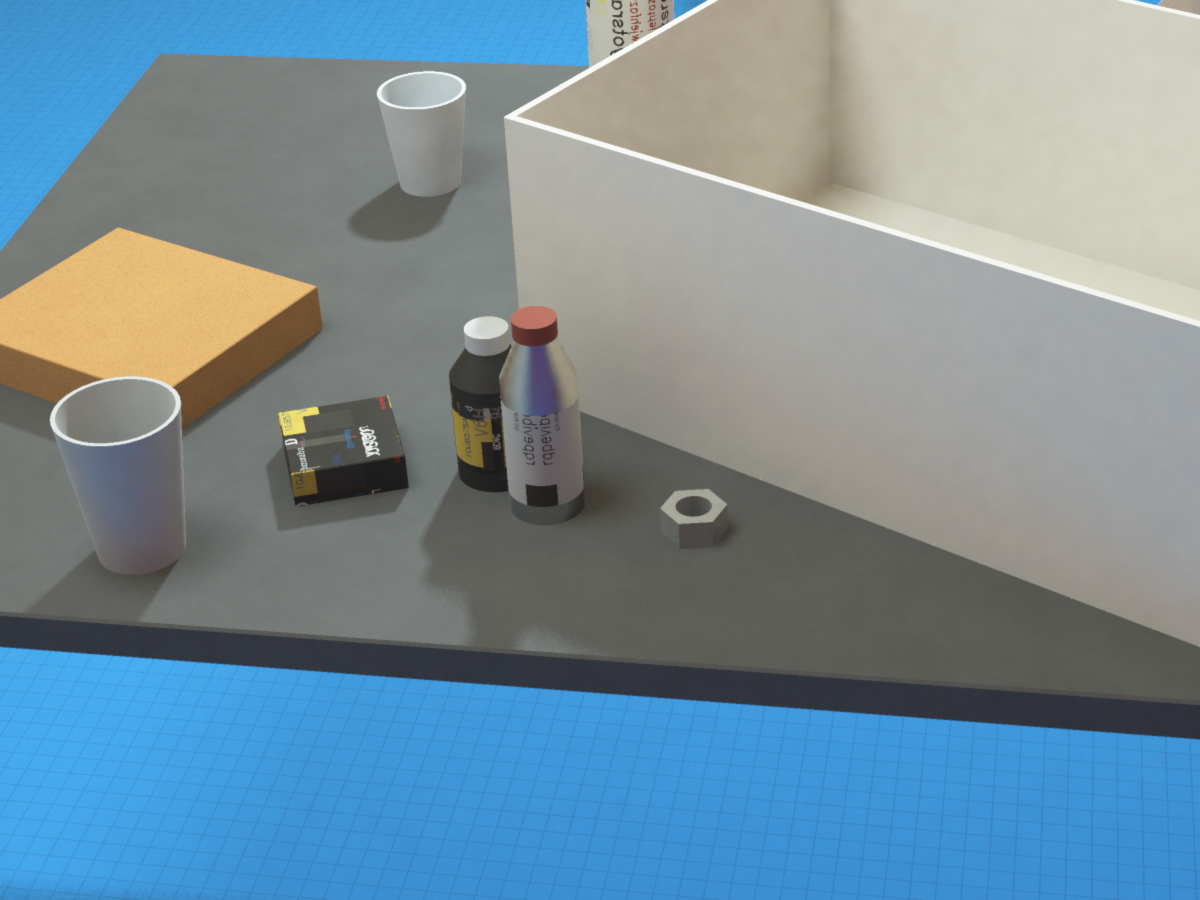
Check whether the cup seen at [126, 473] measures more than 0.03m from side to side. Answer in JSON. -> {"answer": true}
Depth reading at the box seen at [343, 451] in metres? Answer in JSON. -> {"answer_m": 1.6}
